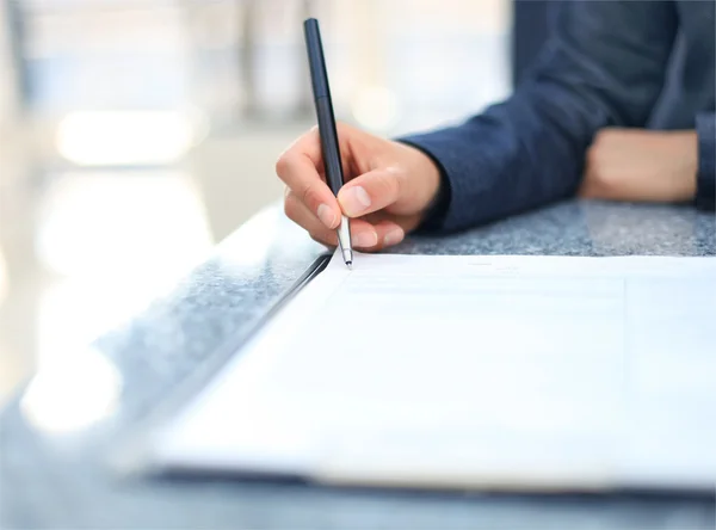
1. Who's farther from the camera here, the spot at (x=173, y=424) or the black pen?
the black pen
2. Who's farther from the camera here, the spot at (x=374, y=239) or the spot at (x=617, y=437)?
the spot at (x=374, y=239)
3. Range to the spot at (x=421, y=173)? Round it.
~74 cm
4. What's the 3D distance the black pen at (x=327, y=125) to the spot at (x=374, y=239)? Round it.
~7 cm
